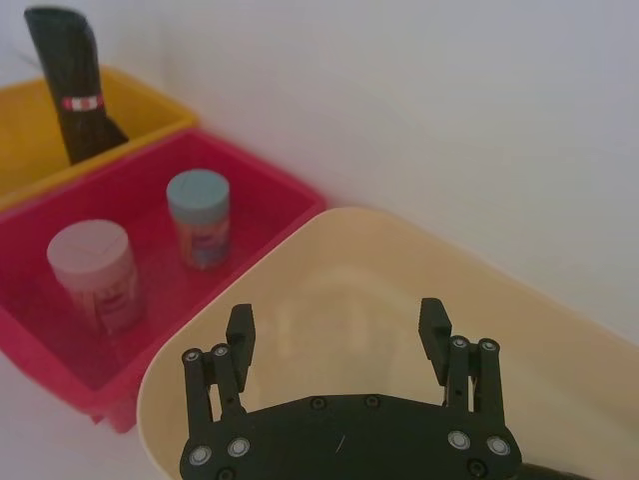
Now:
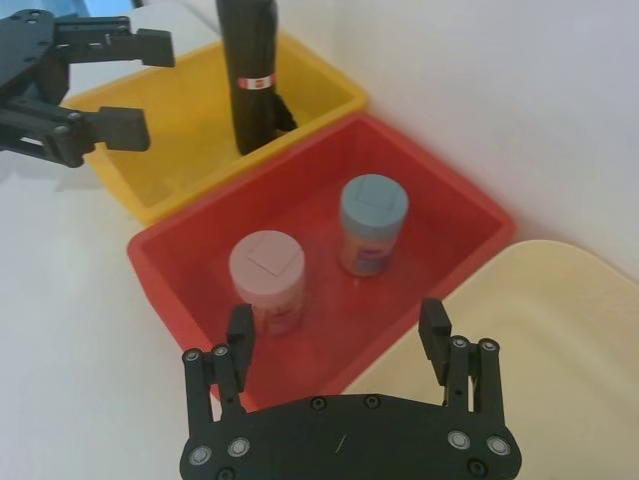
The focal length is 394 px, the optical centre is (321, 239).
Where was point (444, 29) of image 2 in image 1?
[244, 49]
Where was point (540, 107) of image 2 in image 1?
[322, 101]
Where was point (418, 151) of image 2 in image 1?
[243, 154]
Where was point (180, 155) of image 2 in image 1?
[6, 184]
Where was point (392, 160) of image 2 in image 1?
[223, 166]
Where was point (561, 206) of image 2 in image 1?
[357, 181]
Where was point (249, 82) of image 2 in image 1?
[73, 103]
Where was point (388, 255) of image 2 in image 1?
[224, 244]
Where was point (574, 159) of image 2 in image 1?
[355, 139]
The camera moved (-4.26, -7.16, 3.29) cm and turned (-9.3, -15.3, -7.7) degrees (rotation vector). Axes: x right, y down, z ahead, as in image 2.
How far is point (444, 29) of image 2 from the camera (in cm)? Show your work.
In image 1: (244, 49)
Lens distortion: small
Corrected for the turn = (244, 49) rotated by (9.3, 15.3, 7.7) degrees = (381, -38)
Parallax in y = -38 - 29 = -67 px
Pixels from centre = -38 - 239 = -277 px
Depth = (focal length × move down - pixels from centre × move ahead) / parallax = (394 × (-7.16) - (-277) × 3.29) / (-67) = (-2821.04 - (-911.33)) / (-67) = -1909.71 / (-67) = 28.5 cm
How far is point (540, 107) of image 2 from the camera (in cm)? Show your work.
In image 1: (322, 101)
Lens distortion: small
Corrected for the turn = (322, 101) rotated by (9.3, 15.3, 7.7) degrees = (460, 25)
Parallax in y = 25 - 107 = -82 px
Pixels from centre = 25 - 239 = -214 px
Depth = (focal length × move down - pixels from centre × move ahead) / parallax = (394 × (-7.16) - (-214) × 3.29) / (-82) = (-2821.04 - (-704.06)) / (-82) = -2116.98 / (-82) = 25.8 cm
